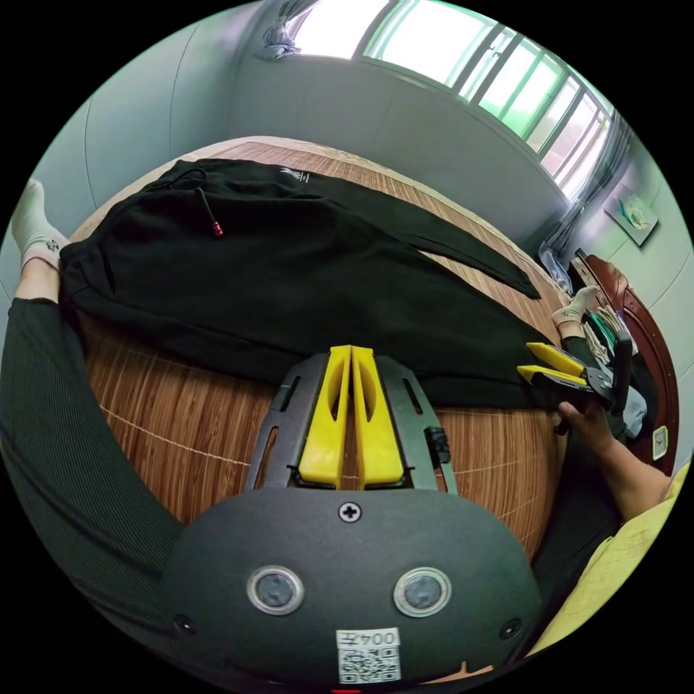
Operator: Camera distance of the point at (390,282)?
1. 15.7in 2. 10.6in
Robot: 2
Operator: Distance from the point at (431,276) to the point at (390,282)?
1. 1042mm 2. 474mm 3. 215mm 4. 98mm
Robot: 4
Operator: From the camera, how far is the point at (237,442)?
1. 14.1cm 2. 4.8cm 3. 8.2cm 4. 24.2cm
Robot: 1
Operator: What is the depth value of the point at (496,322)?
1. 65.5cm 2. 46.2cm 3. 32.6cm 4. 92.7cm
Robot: 3
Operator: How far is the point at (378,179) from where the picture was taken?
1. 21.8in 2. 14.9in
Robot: 1
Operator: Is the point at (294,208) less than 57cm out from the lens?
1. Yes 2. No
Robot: 1
